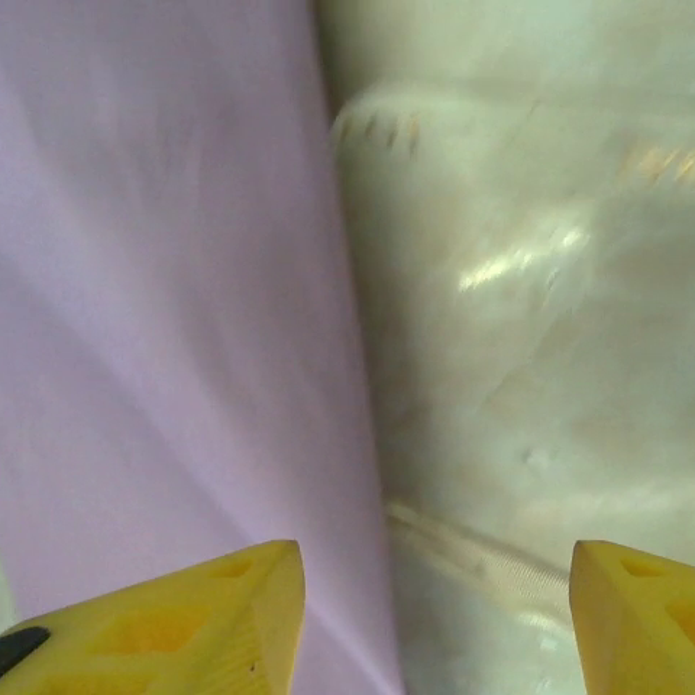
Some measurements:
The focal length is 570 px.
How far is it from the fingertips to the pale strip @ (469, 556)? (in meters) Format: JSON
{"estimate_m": 0.13}
